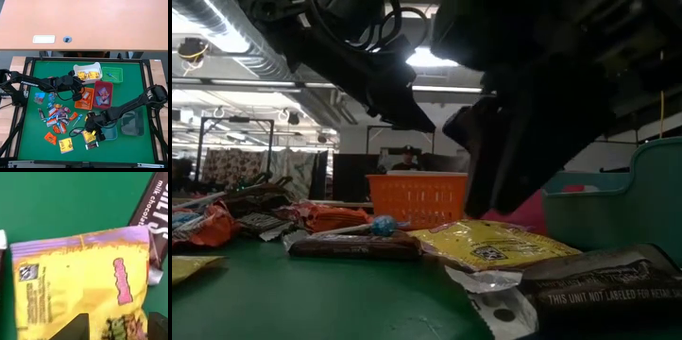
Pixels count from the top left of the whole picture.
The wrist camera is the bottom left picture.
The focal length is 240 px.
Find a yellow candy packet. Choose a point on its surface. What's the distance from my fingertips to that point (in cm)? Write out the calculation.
Where the fingertips would meet: pixel (118, 328), depth ≈ 10.9 cm
Yellow candy packet: pixel (80, 295), depth ≈ 12.1 cm
Forward = object depth - fingertip depth = 12.1 - 10.9 = 1.2 cm
Right of the fingertips ≈ -1.8 cm
Down from the fingertips ≈ -1.4 cm
Total distance = √(forward² + right² + down²) = √(1.2² + (-1.8)² + (-1.4)²) = 2.6 cm
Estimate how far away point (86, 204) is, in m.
0.147
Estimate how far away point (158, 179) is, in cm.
13.5
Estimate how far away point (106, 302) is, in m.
0.118
